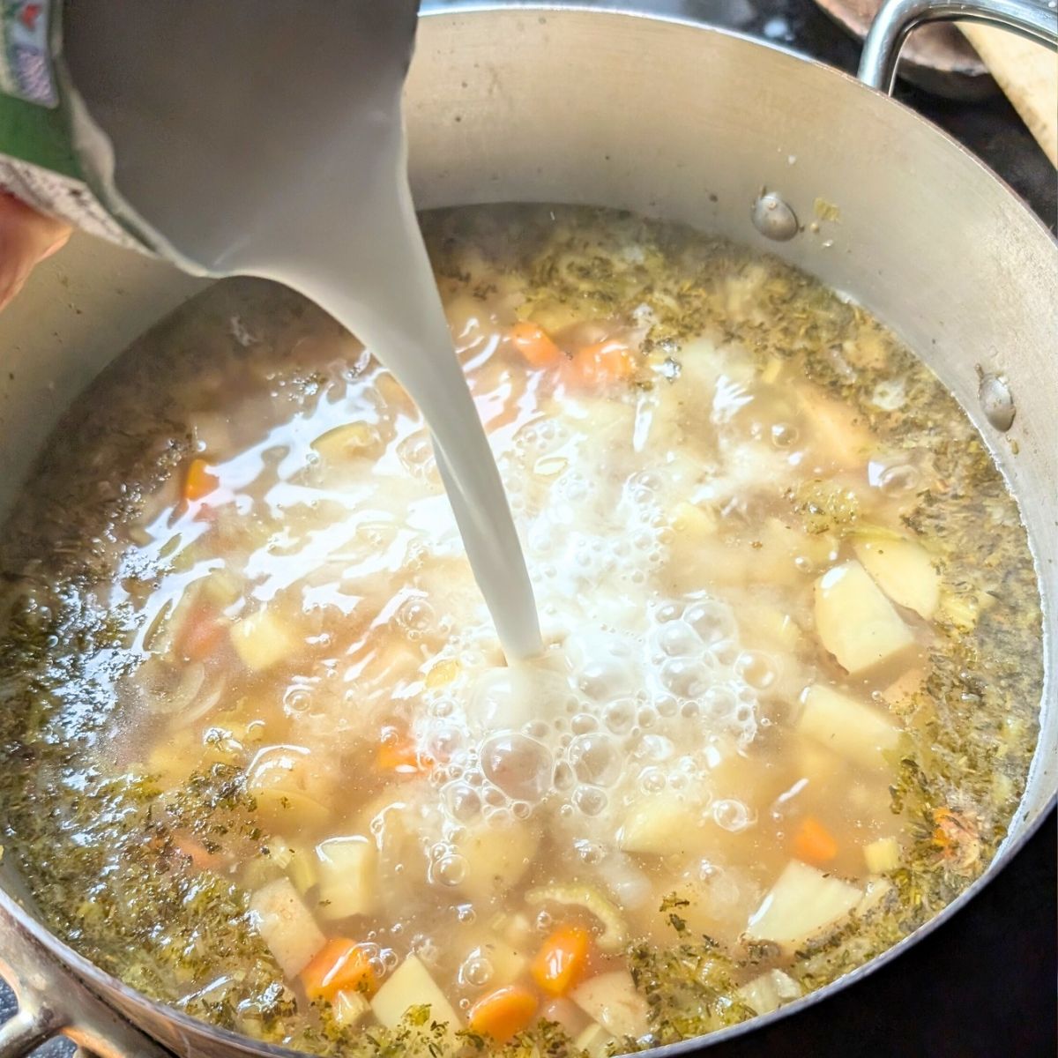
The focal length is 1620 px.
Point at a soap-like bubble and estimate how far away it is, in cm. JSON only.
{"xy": [517, 766], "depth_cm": 38.1}
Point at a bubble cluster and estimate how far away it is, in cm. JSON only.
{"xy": [596, 723], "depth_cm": 38.8}
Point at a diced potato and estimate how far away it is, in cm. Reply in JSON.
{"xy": [857, 619], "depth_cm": 39.7}
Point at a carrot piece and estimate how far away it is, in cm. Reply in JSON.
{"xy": [339, 970], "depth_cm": 35.6}
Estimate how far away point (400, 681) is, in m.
0.40
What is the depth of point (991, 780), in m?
0.37
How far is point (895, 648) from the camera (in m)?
0.39
